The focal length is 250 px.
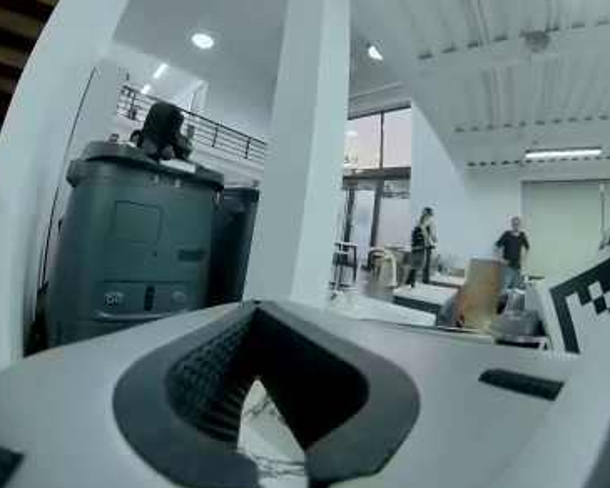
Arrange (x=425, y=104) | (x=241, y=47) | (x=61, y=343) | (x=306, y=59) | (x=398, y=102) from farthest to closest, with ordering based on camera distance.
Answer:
(x=398, y=102)
(x=241, y=47)
(x=425, y=104)
(x=306, y=59)
(x=61, y=343)

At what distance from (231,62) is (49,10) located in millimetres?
5517

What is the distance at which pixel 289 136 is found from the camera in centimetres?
89.0

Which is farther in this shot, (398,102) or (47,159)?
(398,102)

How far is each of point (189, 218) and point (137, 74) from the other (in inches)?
244.43

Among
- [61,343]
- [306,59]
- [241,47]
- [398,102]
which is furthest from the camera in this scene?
[398,102]

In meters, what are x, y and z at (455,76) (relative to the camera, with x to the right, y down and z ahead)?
(1.601, -1.567, 2.069)

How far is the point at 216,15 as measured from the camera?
3.683 metres

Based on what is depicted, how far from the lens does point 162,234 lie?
772 millimetres

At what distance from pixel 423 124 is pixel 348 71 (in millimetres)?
5805

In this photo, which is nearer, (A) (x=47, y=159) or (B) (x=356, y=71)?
(A) (x=47, y=159)

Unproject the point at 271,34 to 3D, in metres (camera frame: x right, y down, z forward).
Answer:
(-0.571, -4.660, 4.389)

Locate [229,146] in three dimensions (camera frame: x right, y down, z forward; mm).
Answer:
(-2027, -2659, 6320)

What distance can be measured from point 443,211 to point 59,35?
6425 mm

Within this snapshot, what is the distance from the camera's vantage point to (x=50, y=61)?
1.069 feet

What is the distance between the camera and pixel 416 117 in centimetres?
569.6

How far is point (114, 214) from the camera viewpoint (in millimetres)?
633

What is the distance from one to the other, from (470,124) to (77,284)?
4688 millimetres

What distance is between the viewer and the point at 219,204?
4.277 ft

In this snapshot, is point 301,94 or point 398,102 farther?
point 398,102

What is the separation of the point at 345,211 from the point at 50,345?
689.8 centimetres

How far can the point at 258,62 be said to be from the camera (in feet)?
17.250

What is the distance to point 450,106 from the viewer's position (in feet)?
9.608
